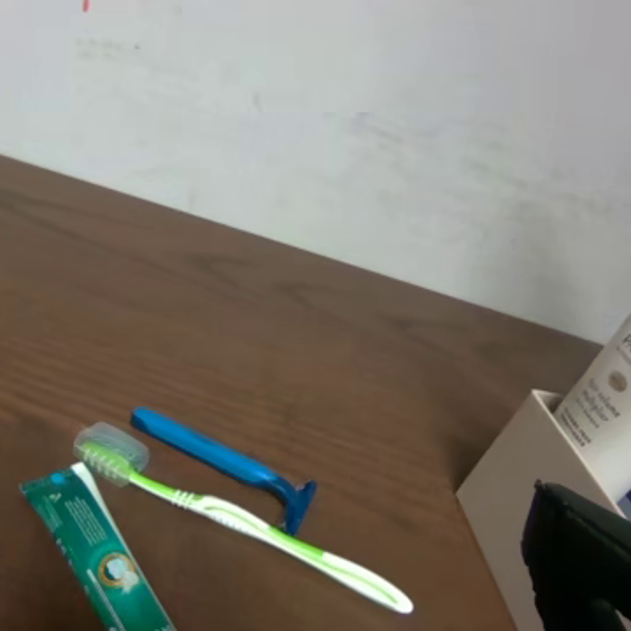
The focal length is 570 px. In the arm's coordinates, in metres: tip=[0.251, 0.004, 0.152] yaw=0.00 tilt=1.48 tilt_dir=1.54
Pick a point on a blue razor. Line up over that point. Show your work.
Blue razor: at (155, 423)
Where the gripper would land: below the picture
Error right in the picture ≈ -0.001 m
Error up in the picture ≈ 0.184 m
Picture right, in the arm's axes = (cos(yaw), sin(yaw)) = (cos(0.00), sin(0.00)) = (1.000, 0.000)
Picture up, in the arm's axes = (-sin(yaw), cos(yaw)) = (0.000, 1.000)
Move = error right * picture right + error up * picture up = -0.001 * (1.000, 0.000) + 0.184 * (0.000, 1.000) = (-0.001, 0.184) m
Target = tip + move = (0.251, 0.004) + (-0.001, 0.184) = (0.250, 0.188) m
Length of the move = sqrt((-0.001)^2 + 0.184^2) = 0.184 m
Lined up already (within 0.02 m)? 0.184 >= 0.02, so no
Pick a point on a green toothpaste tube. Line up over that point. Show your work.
Green toothpaste tube: at (65, 498)
Where the gripper would land: below the picture
Error right in the picture ≈ -0.036 m
Error up in the picture ≈ 0.121 m
Picture right, in the arm's axes = (cos(yaw), sin(yaw)) = (cos(0.00), sin(0.00)) = (1.000, 0.000)
Picture up, in the arm's axes = (-sin(yaw), cos(yaw)) = (0.000, 1.000)
Move = error right * picture right + error up * picture up = -0.036 * (1.000, 0.000) + 0.121 * (0.000, 1.000) = (-0.036, 0.121) m
Target = tip + move = (0.251, 0.004) + (-0.036, 0.121) = (0.215, 0.125) m
Length of the move = sqrt((-0.036)^2 + 0.121^2) = 0.126 m
Lined up already (within 0.02 m)? 0.126 >= 0.02, so no
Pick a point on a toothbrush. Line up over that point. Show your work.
Toothbrush: at (107, 463)
Where the gripper would land: below the picture
Error right in the picture ≈ -0.021 m
Error up in the picture ≈ 0.147 m
Picture right, in the arm's axes = (cos(yaw), sin(yaw)) = (cos(0.00), sin(0.00)) = (1.000, 0.000)
Picture up, in the arm's axes = (-sin(yaw), cos(yaw)) = (0.000, 1.000)
Move = error right * picture right + error up * picture up = -0.021 * (1.000, 0.000) + 0.147 * (0.000, 1.000) = (-0.021, 0.147) m
Target = tip + move = (0.251, 0.004) + (-0.021, 0.147) = (0.230, 0.151) m
Length of the move = sqrt((-0.021)^2 + 0.147^2) = 0.148 m
Lined up already (within 0.02 m)? 0.148 >= 0.02, so no
